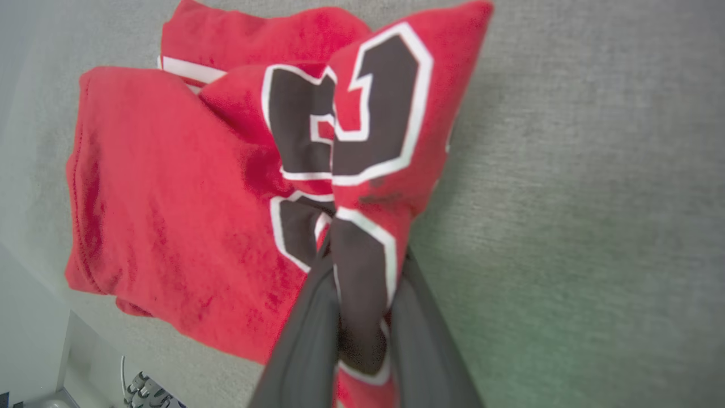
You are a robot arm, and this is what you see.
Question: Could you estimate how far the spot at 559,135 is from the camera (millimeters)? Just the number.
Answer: 95

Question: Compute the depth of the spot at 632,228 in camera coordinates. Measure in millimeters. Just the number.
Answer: 86

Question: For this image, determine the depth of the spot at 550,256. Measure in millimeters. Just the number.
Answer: 94

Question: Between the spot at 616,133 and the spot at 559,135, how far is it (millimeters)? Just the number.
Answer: 17

